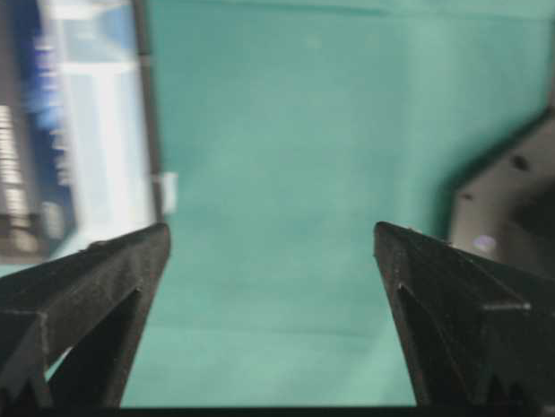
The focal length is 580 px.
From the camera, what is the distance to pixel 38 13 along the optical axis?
0.943 ft

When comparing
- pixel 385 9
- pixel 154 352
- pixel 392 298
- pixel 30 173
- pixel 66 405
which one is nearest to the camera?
pixel 66 405

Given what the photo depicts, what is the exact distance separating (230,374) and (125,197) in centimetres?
26.5

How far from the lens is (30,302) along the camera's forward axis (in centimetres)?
9.5

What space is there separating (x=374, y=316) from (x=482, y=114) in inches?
6.64

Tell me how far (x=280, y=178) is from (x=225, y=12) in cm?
11.6

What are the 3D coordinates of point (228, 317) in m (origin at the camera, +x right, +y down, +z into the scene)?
(-0.038, 0.085, 0.450)

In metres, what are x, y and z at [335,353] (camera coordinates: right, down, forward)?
(0.046, 0.115, 0.461)

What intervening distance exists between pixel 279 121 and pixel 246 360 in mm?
196

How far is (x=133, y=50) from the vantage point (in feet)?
0.869

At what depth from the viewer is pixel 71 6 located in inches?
8.46

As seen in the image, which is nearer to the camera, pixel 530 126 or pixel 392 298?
pixel 392 298

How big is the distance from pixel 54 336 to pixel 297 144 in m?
0.315

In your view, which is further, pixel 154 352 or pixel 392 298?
pixel 154 352

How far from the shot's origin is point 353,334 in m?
0.454

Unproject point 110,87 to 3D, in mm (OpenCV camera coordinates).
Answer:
(-65, -47, 227)

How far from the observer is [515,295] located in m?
0.096

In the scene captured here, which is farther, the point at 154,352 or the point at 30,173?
the point at 154,352

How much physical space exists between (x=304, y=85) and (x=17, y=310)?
0.314 m

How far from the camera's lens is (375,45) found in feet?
1.230

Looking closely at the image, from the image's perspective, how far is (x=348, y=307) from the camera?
1.461ft

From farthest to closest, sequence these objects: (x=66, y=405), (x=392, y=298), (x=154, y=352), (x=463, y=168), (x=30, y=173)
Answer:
(x=154, y=352), (x=463, y=168), (x=30, y=173), (x=392, y=298), (x=66, y=405)

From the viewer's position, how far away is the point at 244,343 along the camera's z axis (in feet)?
1.506
